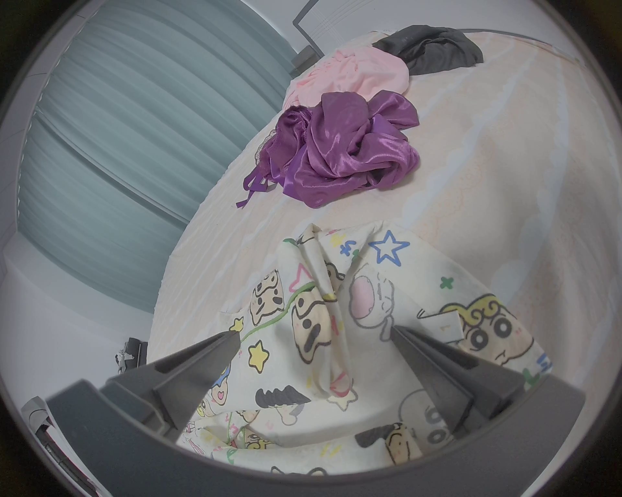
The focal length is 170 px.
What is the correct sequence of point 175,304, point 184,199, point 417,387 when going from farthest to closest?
point 184,199 > point 175,304 > point 417,387

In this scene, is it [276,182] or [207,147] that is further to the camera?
[207,147]

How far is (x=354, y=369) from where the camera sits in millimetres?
86

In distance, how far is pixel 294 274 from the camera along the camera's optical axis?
0.359 ft

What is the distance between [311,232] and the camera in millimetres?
135

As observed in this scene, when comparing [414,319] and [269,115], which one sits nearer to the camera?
[414,319]

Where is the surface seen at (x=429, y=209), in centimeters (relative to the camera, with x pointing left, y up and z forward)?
(-8.2, 2.7, 9.9)

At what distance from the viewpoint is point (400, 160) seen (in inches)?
4.03

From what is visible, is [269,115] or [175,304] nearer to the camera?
[175,304]

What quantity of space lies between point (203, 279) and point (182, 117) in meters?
1.375

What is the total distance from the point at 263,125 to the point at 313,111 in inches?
51.74

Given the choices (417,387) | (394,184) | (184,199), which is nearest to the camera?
(417,387)

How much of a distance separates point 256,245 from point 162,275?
2.044 m

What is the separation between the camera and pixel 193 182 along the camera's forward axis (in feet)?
3.832

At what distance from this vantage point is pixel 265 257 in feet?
0.634

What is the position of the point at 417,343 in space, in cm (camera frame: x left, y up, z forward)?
(-4.9, -4.3, 6.2)

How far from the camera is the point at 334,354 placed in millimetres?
84

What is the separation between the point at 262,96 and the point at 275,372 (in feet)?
5.228

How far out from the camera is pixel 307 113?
182 millimetres

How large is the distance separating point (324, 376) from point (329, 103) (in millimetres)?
246

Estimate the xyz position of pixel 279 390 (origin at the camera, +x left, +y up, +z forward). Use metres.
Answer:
(0.019, -0.089, 0.086)

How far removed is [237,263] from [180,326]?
0.251 m

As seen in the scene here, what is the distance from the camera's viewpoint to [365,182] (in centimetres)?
13.0
